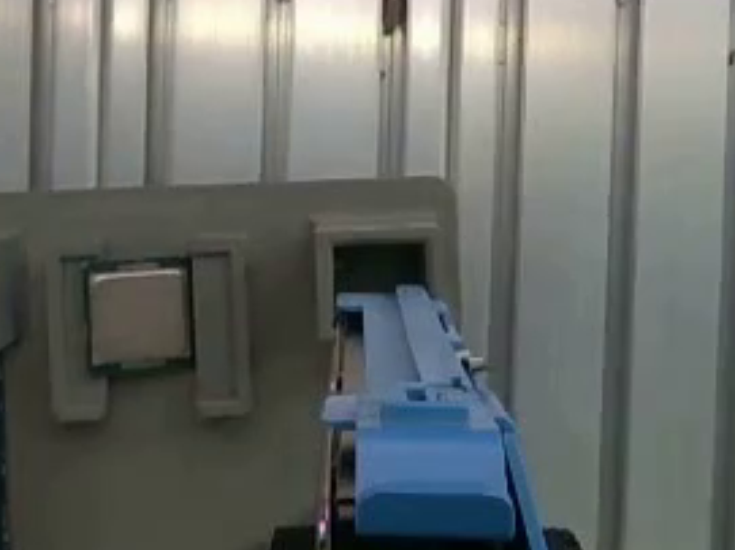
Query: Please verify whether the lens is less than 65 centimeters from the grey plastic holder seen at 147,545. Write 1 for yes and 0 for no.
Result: 1
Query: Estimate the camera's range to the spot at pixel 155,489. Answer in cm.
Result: 36.9
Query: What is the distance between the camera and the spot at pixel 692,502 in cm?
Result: 38.5
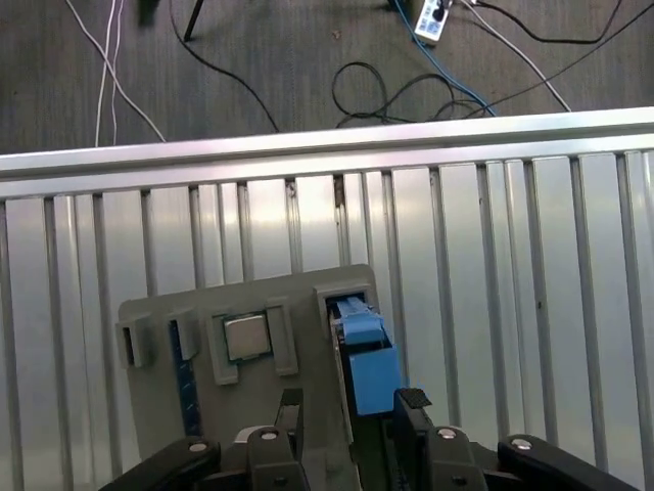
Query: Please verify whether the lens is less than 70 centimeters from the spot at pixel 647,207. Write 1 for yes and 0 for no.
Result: 1
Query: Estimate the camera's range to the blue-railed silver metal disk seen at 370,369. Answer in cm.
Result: 17.3
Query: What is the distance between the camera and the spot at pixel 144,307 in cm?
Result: 32.1
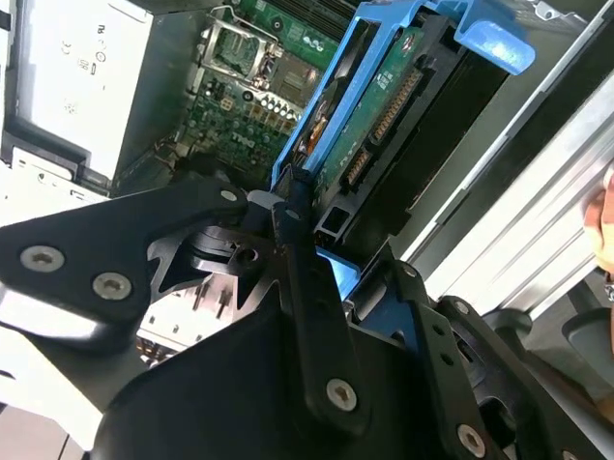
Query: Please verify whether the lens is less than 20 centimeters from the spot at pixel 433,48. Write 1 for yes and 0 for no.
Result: 1
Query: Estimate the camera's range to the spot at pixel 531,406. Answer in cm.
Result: 8.8
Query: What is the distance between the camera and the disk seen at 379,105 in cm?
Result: 11.9
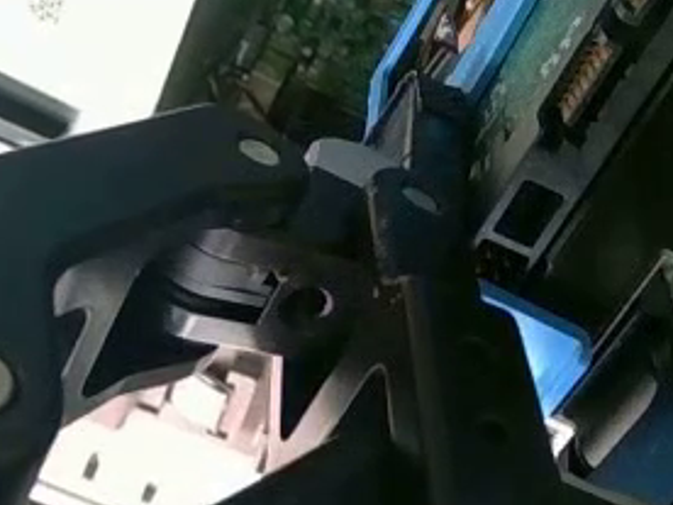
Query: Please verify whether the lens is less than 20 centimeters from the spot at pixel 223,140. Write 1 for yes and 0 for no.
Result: 1
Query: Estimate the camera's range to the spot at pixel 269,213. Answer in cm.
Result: 11.0
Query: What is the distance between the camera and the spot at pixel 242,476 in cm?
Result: 62.8
